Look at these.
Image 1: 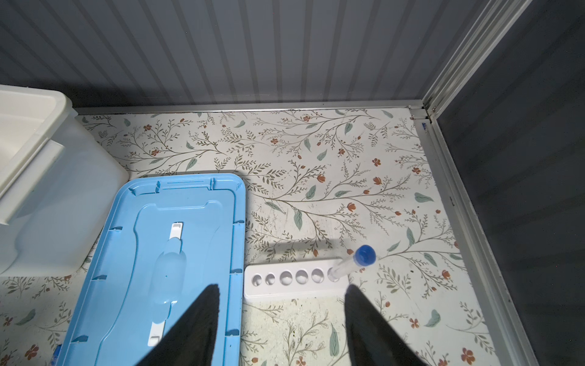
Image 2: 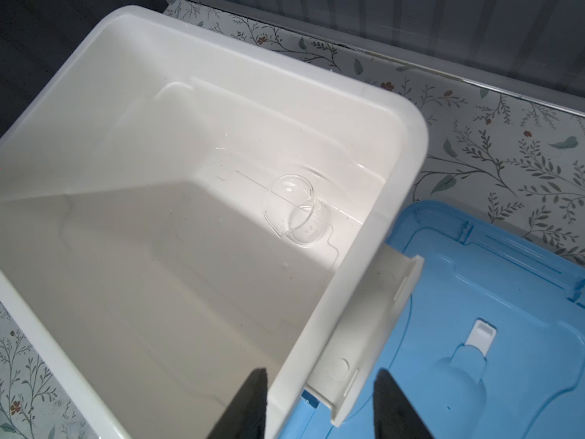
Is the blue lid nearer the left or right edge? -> right
